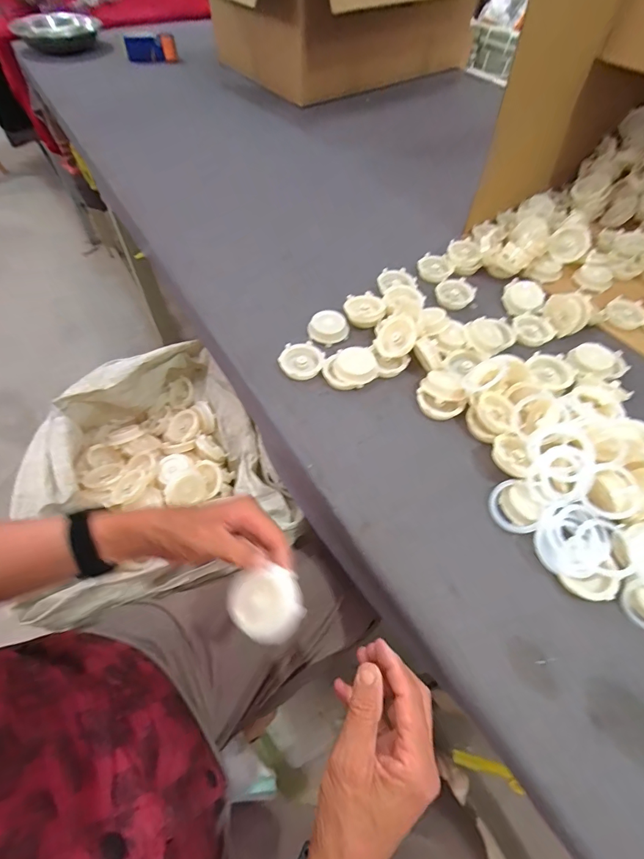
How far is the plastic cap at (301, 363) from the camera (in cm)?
54.6
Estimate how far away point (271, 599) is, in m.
0.32
